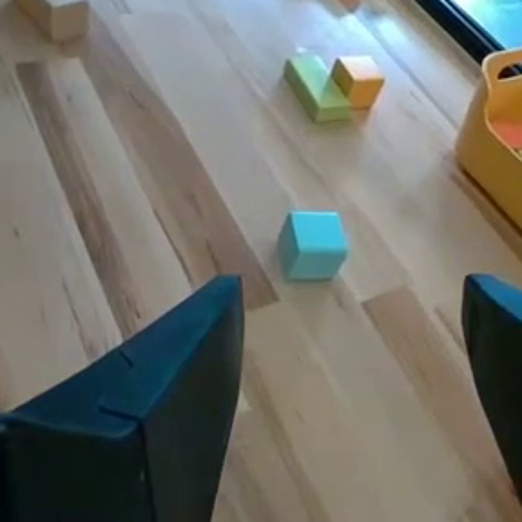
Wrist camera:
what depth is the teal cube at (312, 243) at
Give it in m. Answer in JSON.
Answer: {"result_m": 0.327}
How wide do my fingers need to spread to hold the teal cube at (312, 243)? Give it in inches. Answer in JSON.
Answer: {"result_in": 1.5}
